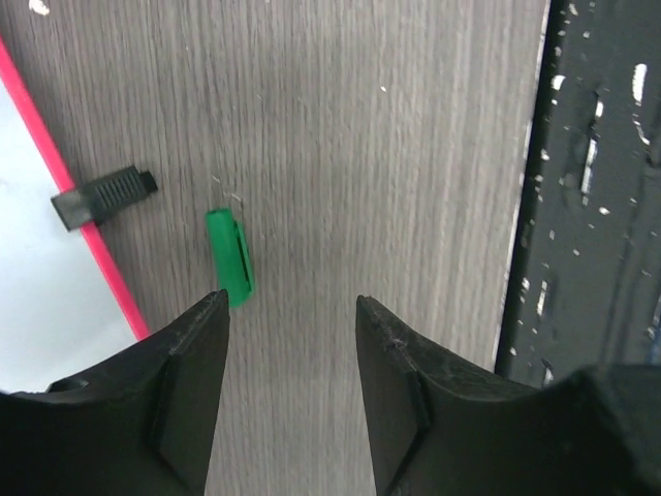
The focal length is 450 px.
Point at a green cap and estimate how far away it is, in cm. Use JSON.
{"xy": [229, 256], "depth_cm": 18.7}
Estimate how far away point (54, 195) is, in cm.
16.2
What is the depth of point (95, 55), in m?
0.174
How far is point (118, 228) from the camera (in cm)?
19.5
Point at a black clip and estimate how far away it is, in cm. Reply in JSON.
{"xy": [103, 196], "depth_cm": 15.8}
